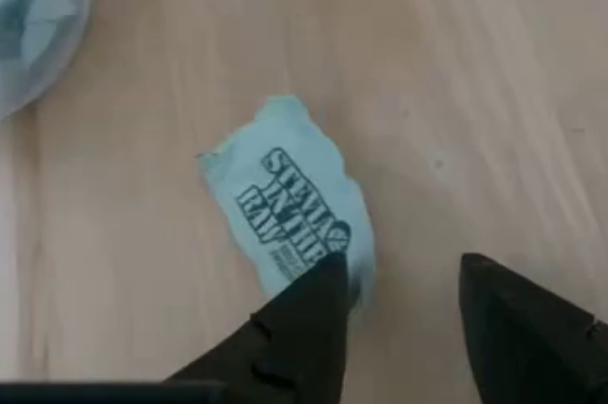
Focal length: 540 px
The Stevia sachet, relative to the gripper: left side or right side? left
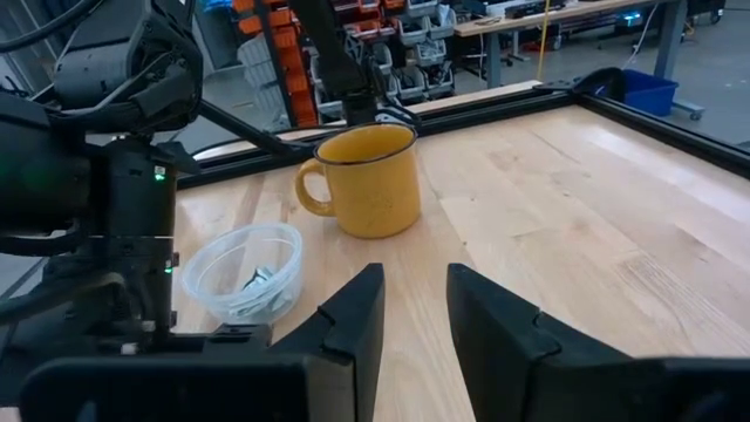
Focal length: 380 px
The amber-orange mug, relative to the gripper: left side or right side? left
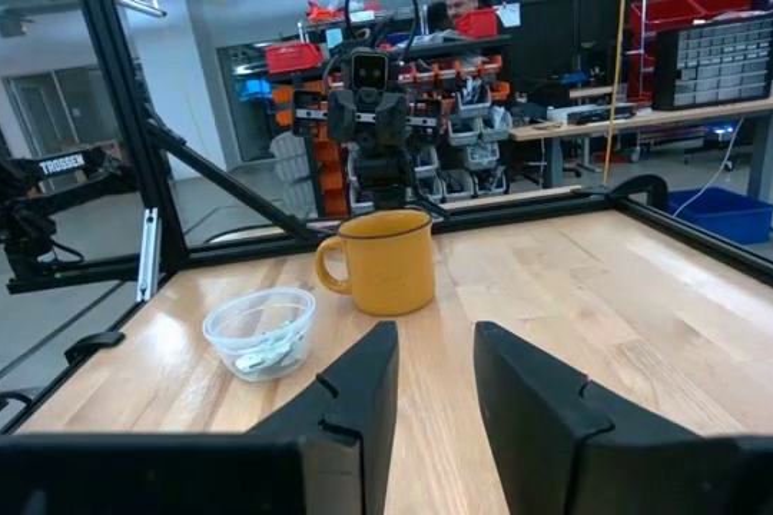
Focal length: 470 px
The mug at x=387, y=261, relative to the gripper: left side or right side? left
